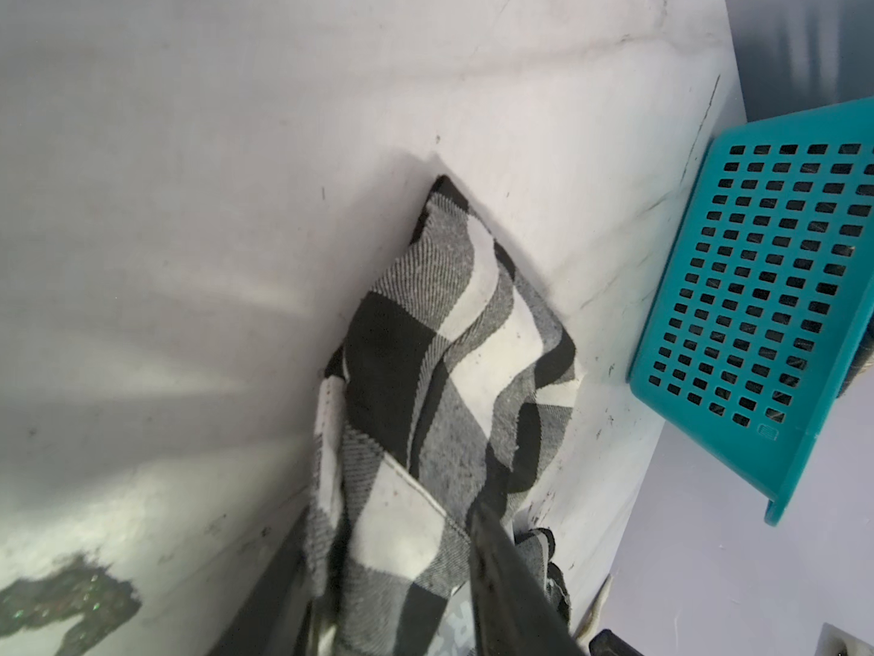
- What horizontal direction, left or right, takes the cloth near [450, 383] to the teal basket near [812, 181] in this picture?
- right
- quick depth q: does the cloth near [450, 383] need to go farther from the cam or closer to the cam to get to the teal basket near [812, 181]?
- farther
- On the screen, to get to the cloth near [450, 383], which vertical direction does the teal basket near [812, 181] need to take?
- down
